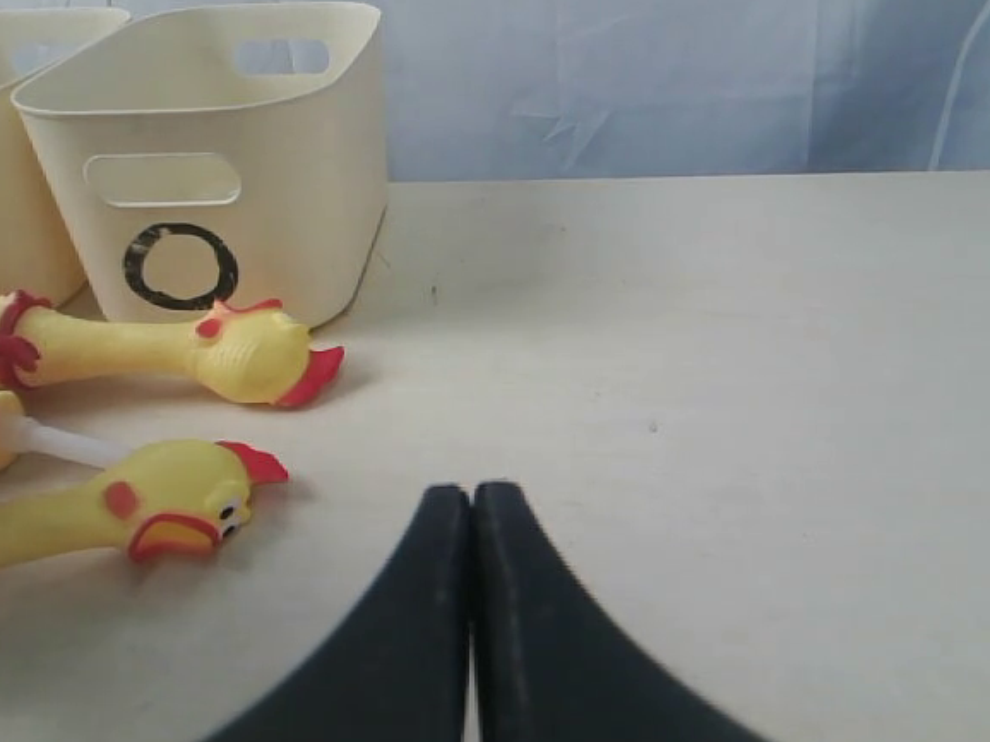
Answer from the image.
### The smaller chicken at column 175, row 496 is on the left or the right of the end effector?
left

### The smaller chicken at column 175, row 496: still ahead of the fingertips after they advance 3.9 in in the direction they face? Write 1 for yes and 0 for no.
1

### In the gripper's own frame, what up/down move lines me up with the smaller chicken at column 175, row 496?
4.5 in down

